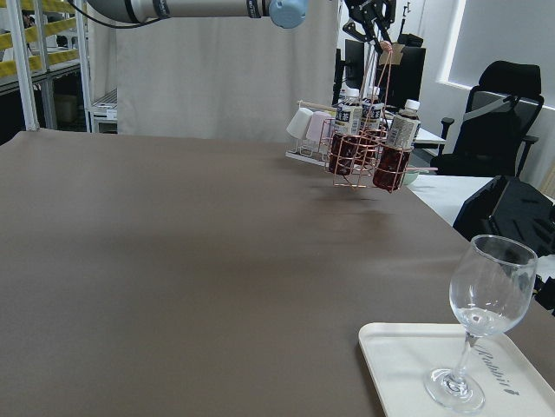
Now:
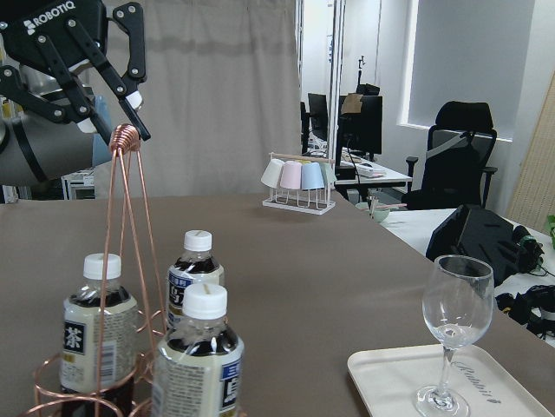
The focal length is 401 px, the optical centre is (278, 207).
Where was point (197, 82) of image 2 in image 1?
[228, 18]
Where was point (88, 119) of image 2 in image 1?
moved
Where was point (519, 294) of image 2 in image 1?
[550, 279]
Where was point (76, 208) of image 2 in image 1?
[97, 143]
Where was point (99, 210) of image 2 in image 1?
[119, 146]
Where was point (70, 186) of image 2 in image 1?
[93, 118]
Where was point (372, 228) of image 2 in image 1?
[398, 191]
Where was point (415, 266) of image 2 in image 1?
[441, 236]
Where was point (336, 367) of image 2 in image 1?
[346, 337]
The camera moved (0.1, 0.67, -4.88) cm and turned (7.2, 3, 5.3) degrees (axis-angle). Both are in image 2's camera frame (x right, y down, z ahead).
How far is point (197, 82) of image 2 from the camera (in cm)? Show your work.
Match in image 1: (228, 18)
Lens distortion: small
Without the rotation = (228, 18) rotated by (-7.2, -3, -5.3) degrees = (195, 81)
Disparity in x = 195 - 197 = -2 px, too small to triangulate
Depth by eye ≈ 199.5 cm
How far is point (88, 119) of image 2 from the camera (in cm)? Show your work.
Match in image 1: it moved, so can't triangulate
Depth by eye ≈ 33.8 cm
